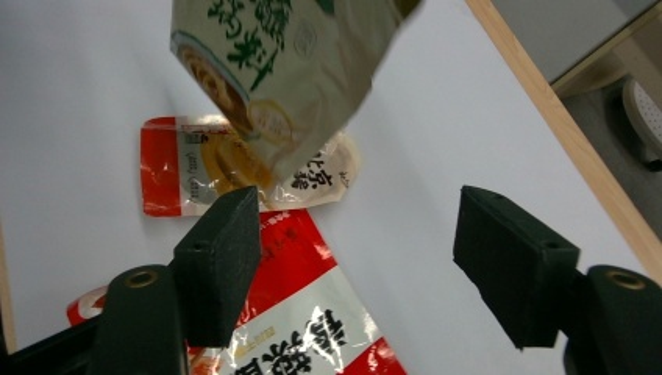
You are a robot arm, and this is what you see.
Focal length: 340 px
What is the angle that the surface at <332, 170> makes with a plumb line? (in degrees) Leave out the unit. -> 64
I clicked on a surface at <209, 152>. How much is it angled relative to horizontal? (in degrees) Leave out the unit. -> 8
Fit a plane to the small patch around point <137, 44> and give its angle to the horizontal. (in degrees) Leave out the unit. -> 0
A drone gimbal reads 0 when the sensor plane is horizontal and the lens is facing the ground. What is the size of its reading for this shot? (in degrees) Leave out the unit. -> 30
